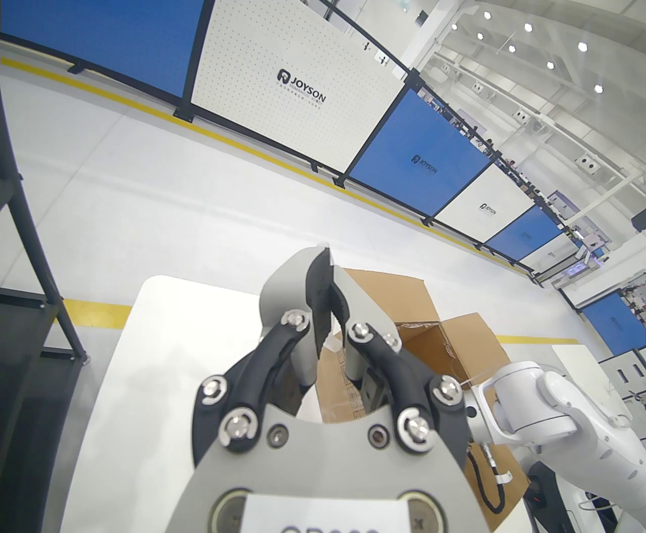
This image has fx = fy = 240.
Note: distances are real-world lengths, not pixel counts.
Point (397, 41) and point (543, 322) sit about 4.452 meters from each other.
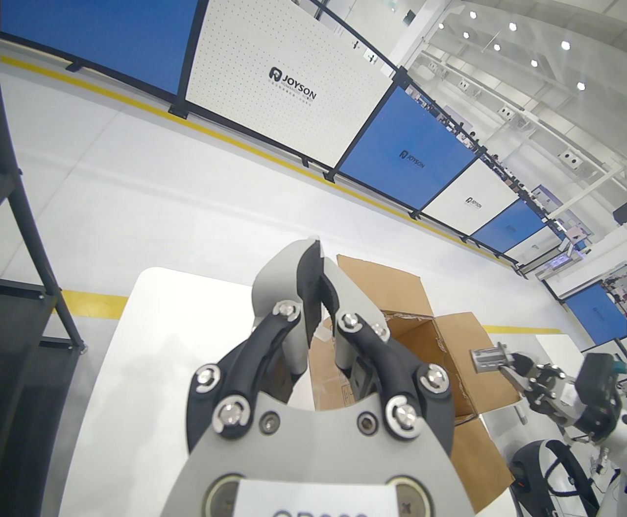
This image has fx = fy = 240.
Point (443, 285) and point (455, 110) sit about 4.005 meters from each other.
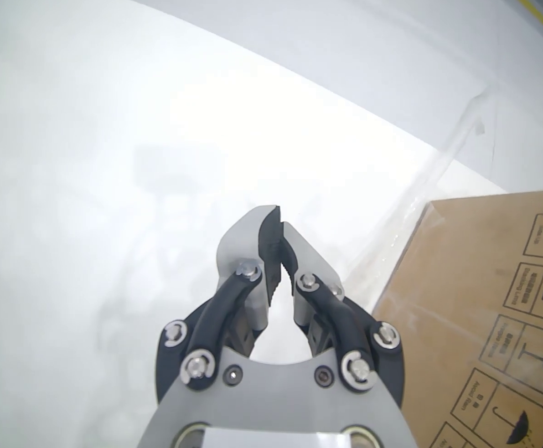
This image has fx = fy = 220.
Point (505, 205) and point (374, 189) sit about 0.107 meters from each other.
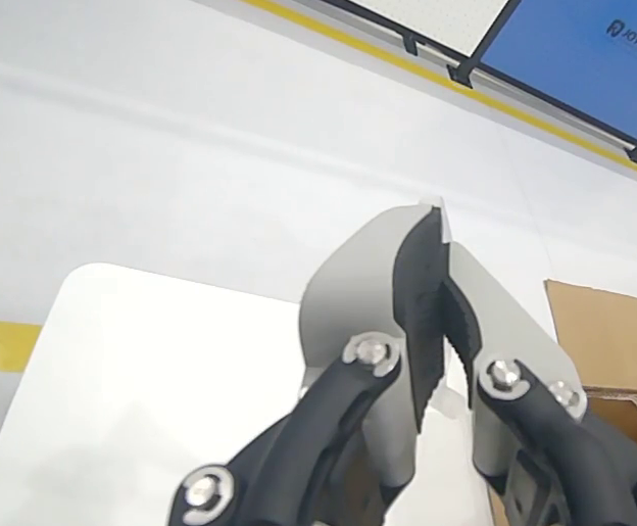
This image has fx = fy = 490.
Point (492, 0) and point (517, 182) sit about 0.863 meters from each other.
